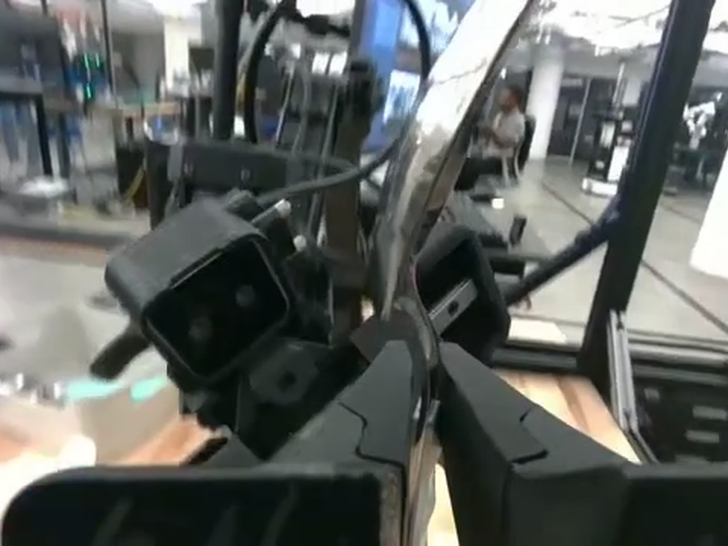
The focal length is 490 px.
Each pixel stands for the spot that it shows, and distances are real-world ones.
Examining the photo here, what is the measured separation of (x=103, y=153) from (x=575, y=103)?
4374mm

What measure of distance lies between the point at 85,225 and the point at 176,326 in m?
4.11

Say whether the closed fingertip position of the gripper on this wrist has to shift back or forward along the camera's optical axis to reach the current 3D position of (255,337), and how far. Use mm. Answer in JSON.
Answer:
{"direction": "forward", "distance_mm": 63}

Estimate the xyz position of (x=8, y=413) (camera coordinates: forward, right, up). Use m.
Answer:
(0.471, -0.338, -0.134)

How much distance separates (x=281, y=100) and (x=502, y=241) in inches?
29.20

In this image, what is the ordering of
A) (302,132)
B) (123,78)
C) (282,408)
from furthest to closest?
1. (123,78)
2. (302,132)
3. (282,408)

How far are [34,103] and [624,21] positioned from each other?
15.819ft

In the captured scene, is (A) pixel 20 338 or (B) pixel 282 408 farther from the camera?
(A) pixel 20 338

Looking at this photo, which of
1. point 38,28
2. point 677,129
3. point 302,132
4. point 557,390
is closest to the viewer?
point 302,132

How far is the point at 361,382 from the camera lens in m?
0.08

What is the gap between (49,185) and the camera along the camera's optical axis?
3.98 metres

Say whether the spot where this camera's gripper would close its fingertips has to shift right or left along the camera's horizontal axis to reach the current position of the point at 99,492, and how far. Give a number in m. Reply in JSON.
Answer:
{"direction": "left", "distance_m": 0.032}

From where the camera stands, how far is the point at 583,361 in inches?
26.32

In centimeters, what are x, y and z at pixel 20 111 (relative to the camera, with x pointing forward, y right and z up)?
(384.6, -265.7, 125.0)

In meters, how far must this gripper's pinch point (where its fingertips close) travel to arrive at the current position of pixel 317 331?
0.08

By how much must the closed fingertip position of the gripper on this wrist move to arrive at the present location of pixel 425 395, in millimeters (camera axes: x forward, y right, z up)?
(-19, -2, -2)

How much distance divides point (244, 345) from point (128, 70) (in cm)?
542.5

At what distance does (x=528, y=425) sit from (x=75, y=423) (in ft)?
1.59

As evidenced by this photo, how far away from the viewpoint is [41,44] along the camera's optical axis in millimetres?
3653

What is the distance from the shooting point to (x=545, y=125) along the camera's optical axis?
4422 millimetres

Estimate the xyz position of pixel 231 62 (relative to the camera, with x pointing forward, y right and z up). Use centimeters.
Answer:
(102.6, -27.5, 43.6)

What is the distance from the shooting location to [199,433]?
1.681 ft

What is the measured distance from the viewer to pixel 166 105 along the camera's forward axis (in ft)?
15.39

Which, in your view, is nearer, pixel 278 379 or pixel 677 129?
pixel 278 379

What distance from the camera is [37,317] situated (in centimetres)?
56.8

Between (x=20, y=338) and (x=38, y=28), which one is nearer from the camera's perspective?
(x=20, y=338)

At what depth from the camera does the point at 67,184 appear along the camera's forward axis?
160.15 inches
